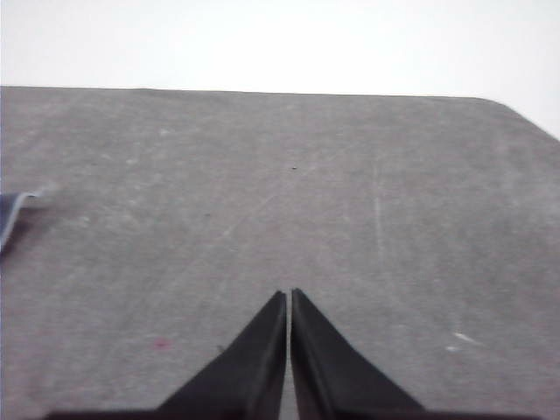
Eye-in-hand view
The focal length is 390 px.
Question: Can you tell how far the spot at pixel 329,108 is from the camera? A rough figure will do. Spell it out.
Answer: sixty-three centimetres

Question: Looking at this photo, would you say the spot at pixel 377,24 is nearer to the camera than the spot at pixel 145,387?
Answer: no

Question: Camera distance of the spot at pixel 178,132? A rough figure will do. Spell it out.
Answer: fifty-three centimetres

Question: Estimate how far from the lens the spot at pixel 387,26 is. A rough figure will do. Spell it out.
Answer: sixty-three centimetres

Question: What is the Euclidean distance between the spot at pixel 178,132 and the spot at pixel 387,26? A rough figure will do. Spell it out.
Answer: thirty-seven centimetres

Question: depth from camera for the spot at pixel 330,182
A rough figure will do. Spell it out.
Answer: forty-three centimetres

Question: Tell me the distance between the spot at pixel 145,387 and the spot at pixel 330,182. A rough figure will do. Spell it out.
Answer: twenty-seven centimetres

